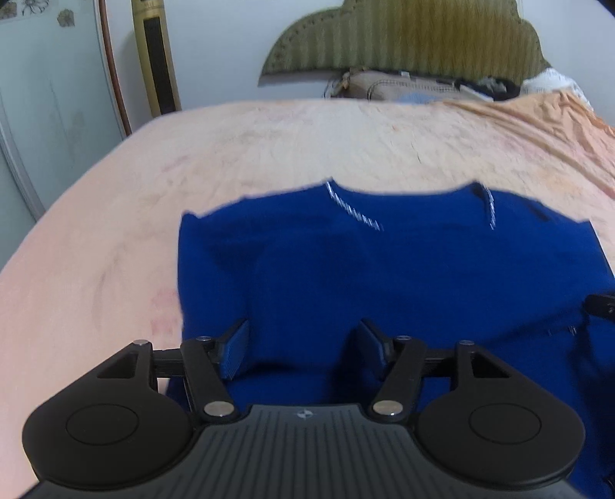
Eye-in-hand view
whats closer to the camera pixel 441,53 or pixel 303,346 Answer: pixel 303,346
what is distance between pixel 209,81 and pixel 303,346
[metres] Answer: 1.396 meters
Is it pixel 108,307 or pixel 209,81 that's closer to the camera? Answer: pixel 108,307
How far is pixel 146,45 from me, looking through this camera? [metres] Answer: 0.767 meters
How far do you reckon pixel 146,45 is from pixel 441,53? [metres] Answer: 1.411 meters
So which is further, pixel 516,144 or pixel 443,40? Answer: pixel 443,40
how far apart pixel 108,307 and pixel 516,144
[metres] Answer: 0.697 meters
